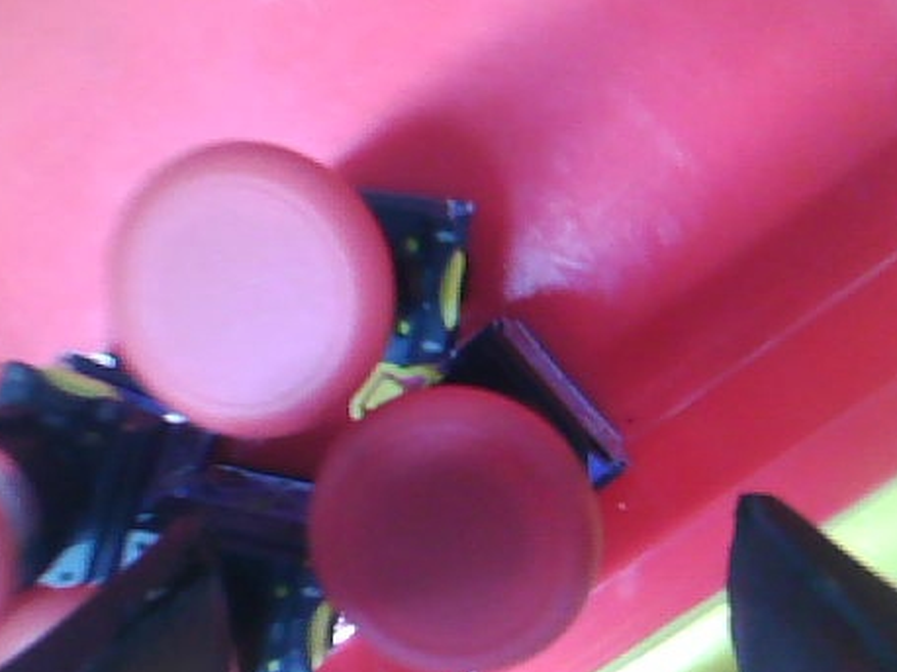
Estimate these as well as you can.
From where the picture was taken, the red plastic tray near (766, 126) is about 18.4 cm away.
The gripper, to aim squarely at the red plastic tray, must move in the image up.
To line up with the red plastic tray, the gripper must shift right.
